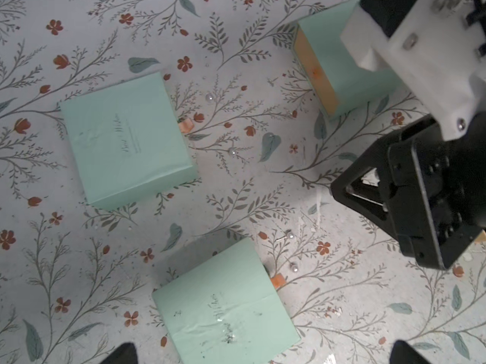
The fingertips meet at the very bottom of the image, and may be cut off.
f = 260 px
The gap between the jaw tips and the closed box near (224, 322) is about twelve centimetres.
